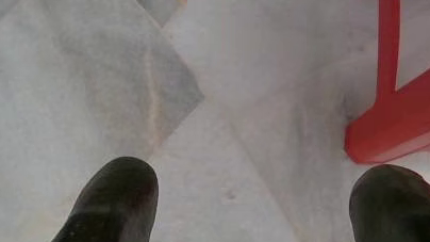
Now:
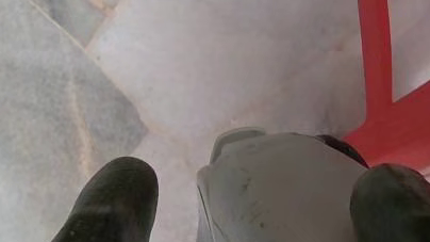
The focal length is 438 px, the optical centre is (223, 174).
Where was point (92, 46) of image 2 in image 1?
[167, 27]
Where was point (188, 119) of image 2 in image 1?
[236, 92]
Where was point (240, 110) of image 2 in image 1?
[277, 89]
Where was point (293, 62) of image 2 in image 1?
[323, 56]
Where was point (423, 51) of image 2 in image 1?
[428, 59]
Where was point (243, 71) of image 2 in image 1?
[282, 59]
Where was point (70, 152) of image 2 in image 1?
[142, 108]
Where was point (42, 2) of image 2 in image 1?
out of view
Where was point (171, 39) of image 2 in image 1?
[229, 29]
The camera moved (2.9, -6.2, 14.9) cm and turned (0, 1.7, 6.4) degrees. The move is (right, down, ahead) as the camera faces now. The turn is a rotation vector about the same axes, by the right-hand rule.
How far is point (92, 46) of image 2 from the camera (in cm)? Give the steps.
Match in image 1: (167, 27)
Lens distortion: small
With the camera's turn undone = (167, 27) rotated by (0, -1.7, -6.4) degrees = (138, 34)
Disparity in x = 138 - 92 = 46 px
Pixels from centre = 138 - 223 = -85 px
Depth = (focal length * move right - pixels from centre * move ahead) / disparity = (438 * 2.9 - (-85) * 14.9) / 46 = (1270.2 - (-1266.5)) / 46 = 2536.7 / 46 = 55.1 cm
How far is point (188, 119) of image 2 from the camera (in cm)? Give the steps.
Match in image 1: (236, 92)
Lens distortion: small
With the camera's turn undone = (236, 92) rotated by (0, -1.7, -6.4) degrees = (214, 92)
Disparity in y = 92 - 119 = -27 px
Pixels from centre = 92 - 174 = -82 px
Depth = (focal length * move down - pixels from centre * move ahead) / disparity = (438 * (-6.2) - (-82) * 14.9) / (-27) = (-2715.6 - (-1221.8)) / (-27) = -1493.8 / (-27) = 55.3 cm
